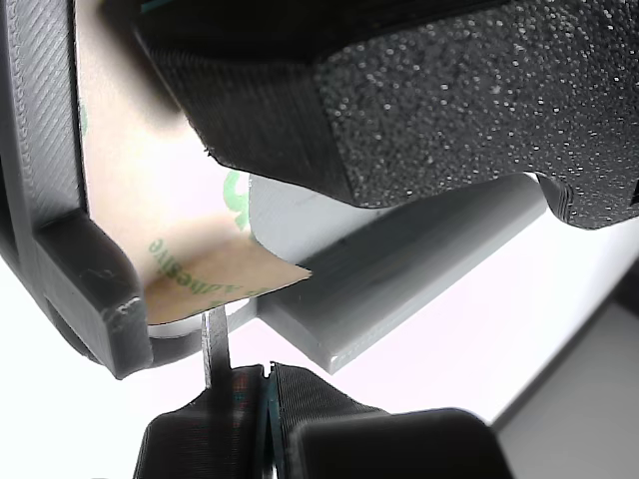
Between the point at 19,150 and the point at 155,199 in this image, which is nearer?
the point at 19,150

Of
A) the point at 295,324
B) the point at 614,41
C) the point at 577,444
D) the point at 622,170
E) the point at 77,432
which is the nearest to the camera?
the point at 614,41

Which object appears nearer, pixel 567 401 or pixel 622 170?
pixel 622 170

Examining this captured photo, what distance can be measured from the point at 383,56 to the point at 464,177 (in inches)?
1.04

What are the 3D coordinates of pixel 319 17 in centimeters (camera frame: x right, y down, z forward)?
(-0.1, -2.3, 6.3)

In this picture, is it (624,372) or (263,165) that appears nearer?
(263,165)

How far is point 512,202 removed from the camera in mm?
173

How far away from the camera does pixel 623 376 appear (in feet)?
2.73

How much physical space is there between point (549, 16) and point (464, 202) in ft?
0.36

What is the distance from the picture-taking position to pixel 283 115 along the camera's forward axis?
2.86 inches

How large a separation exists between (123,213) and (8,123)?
2.6 cm

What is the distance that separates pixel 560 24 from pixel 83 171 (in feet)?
0.21

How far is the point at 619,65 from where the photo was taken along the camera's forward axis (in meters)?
0.07

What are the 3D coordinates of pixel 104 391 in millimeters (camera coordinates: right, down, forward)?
(-63, 38, 180)

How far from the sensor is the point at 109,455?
0.641 ft

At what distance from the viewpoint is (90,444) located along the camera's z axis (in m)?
0.19

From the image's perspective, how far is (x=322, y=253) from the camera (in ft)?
0.48

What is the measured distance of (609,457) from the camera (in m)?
0.75

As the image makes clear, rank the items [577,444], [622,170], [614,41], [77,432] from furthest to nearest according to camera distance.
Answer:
[577,444]
[77,432]
[622,170]
[614,41]

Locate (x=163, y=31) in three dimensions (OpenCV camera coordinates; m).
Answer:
(-0.019, -0.025, 0.071)

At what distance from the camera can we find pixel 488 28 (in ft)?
0.20

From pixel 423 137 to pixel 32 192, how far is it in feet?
0.17

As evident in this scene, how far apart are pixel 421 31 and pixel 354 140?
0.054 ft
